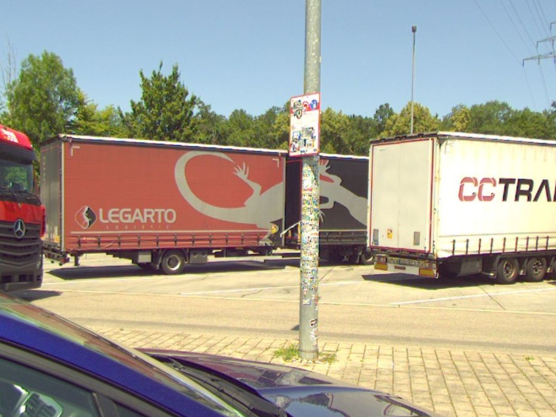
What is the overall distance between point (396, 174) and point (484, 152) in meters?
2.46

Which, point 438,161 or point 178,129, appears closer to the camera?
point 438,161

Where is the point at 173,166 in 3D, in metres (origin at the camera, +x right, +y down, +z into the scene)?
(-3.33, -1.25, 18.92)

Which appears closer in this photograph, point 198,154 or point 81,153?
point 81,153

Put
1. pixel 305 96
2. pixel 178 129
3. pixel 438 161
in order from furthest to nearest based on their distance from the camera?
pixel 178 129, pixel 438 161, pixel 305 96

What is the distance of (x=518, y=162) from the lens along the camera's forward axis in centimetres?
1817

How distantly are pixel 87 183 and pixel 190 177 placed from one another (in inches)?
131

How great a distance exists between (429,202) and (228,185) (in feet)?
22.1

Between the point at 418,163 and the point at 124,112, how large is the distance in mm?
33078

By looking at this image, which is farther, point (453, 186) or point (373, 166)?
point (373, 166)

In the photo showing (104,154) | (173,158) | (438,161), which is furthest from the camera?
(173,158)

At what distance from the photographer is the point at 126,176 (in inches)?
709

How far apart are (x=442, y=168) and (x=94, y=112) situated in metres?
32.3

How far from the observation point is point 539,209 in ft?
61.8

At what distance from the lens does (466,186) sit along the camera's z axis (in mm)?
16991

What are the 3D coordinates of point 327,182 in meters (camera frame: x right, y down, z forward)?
(1.73, -0.87, 22.34)

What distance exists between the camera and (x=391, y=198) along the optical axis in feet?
56.6

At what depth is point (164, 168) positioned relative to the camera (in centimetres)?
1871

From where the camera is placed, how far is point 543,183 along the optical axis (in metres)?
18.9

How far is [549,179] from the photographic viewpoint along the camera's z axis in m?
19.0

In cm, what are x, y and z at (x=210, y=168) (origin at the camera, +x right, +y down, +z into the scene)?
(-224, -123, 1967)

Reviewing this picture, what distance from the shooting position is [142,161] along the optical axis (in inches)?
720

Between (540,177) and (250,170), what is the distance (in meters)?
8.84
